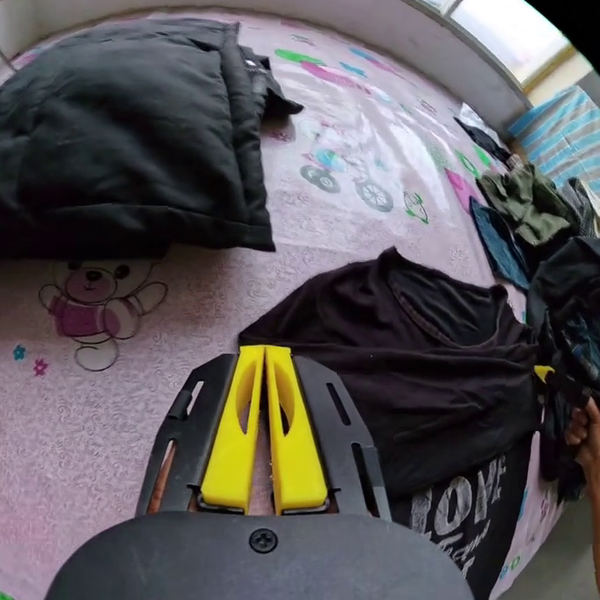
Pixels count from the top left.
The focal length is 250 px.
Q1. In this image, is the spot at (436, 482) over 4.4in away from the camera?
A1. yes

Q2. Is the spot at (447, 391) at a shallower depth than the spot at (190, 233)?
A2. no

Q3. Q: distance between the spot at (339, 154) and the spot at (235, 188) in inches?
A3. 10.2in

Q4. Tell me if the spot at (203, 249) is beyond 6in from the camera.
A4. yes

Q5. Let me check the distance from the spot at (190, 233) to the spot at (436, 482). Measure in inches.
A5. 14.9in

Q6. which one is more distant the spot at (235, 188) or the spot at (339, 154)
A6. the spot at (339, 154)

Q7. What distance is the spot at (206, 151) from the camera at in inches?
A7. 6.4in

